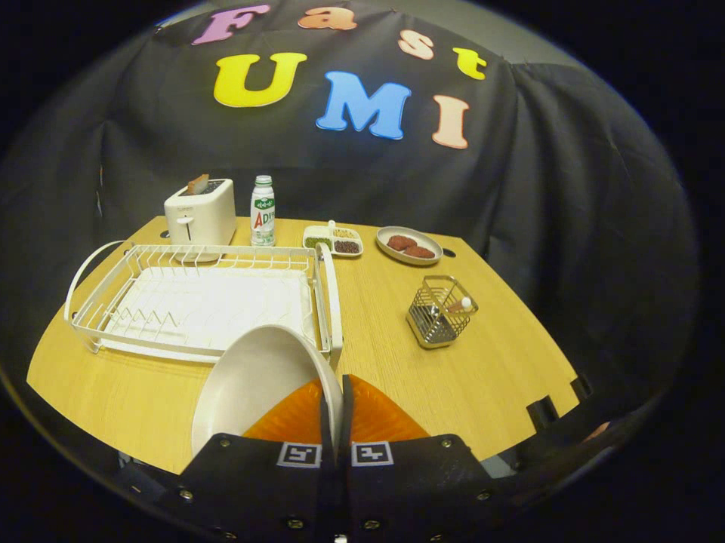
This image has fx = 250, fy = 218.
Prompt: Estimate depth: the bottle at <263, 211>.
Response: 497 millimetres.

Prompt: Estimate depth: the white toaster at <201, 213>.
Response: 402 millimetres.

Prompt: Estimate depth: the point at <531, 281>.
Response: 908 millimetres.

